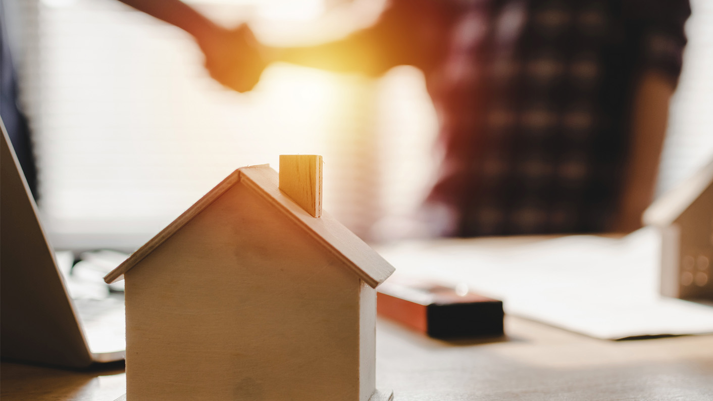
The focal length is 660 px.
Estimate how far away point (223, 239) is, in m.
0.27
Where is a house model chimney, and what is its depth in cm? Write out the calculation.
Pixel: (303, 181)
Edge pixels: (293, 154), (316, 216)
Size in pixels = √((316 - 293)² + (216 - 154)²) = 66 px
Physical size ≈ 2.8 cm
Distance from the camera = focal length × physical size / size in pixels = 660 × 2.8 / 66 = 28.0 cm
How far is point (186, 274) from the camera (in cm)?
26.9
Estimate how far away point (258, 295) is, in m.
0.27
